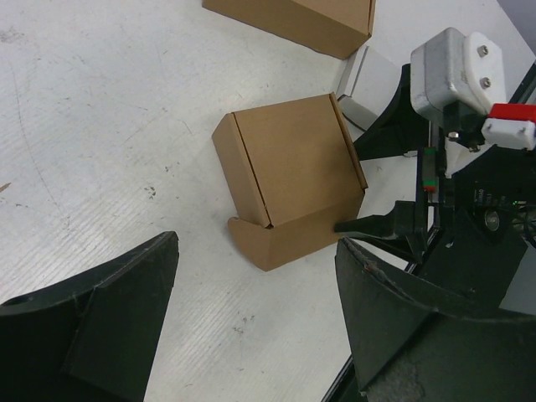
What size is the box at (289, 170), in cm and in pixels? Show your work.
True span ≈ 14.1 cm
Edge pixels: (277, 105), (306, 253)
Span in the image = √((306 − 277)² + (253 − 105)²) = 151 px
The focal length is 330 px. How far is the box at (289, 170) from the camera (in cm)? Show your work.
Depth = focal length × true span ÷ span in the image = 330 × 14.1 ÷ 151 = 30.8 cm
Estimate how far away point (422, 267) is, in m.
0.408
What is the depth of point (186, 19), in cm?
33.6
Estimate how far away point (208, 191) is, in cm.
32.0
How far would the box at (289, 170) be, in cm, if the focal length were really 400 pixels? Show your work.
Depth = focal length × true span ÷ span in the image = 400 × 14.1 ÷ 151 = 37.4 cm
